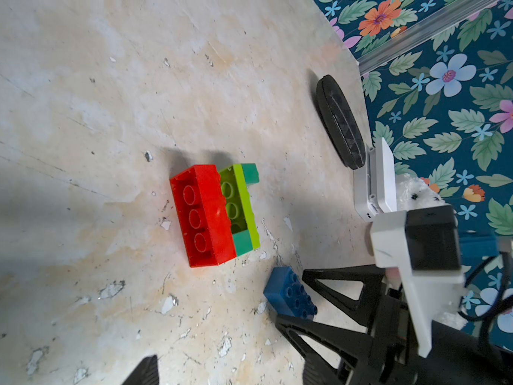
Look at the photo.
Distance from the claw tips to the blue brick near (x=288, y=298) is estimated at fifteen centimetres.
